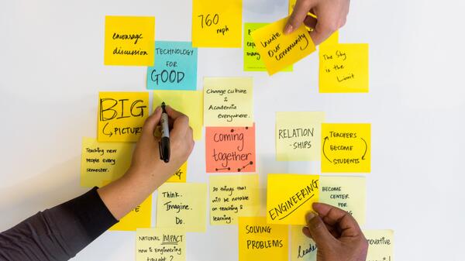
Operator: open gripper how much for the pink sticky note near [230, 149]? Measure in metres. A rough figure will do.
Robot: 0.08m
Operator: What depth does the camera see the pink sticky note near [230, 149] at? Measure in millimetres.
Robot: 724mm
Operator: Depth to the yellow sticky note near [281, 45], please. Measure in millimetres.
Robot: 684mm
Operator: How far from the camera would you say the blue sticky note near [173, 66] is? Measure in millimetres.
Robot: 717mm
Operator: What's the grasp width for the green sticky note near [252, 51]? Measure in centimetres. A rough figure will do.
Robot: 8cm
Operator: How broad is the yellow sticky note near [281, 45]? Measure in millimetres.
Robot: 74mm
